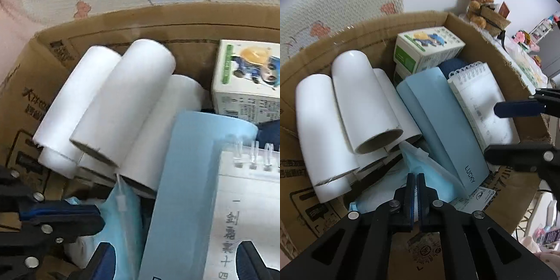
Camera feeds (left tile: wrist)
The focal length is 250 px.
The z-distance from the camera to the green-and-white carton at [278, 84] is 5.4 in.
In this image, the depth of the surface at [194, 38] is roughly 7.3 in.
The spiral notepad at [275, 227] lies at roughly 4.6 in from the camera.
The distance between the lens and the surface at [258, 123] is 6.6 in.
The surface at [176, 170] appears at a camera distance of 6.5 in.
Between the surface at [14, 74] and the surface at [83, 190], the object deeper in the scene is the surface at [83, 190].
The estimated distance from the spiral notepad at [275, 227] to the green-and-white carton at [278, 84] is 3.4 in.
